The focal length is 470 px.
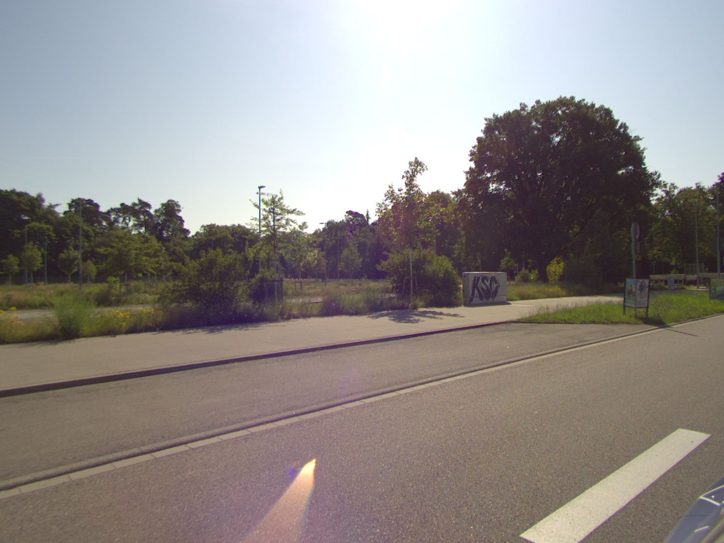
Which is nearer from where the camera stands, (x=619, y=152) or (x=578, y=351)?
(x=578, y=351)

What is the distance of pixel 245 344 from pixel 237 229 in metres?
8.19

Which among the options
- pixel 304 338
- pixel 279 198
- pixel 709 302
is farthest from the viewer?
pixel 709 302

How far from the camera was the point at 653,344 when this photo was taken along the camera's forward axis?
401 inches

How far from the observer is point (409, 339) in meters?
10.4

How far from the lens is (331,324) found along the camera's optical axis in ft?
41.6

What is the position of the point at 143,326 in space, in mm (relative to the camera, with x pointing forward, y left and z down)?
(11625, 5551, 1348)

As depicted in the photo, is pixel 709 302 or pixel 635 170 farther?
pixel 635 170

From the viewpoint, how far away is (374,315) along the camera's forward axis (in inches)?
613

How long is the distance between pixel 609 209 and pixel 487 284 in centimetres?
3068

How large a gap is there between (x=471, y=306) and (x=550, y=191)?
35.2 m

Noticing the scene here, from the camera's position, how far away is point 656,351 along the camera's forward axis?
9.34 m

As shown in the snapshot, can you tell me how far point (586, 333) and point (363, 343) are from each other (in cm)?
565

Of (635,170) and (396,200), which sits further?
(635,170)

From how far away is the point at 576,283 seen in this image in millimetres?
30528

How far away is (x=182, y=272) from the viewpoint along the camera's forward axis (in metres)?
13.9

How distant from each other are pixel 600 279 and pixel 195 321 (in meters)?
28.9

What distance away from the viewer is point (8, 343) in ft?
31.4

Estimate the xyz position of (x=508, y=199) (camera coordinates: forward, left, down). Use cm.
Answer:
(4853, -1485, -704)

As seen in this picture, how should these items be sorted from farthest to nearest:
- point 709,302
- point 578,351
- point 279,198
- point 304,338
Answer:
point 709,302
point 279,198
point 304,338
point 578,351

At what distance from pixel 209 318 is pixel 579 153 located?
40.9 metres

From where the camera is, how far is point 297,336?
1038 centimetres

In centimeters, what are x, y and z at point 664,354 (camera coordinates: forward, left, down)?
(878, -546, 145)
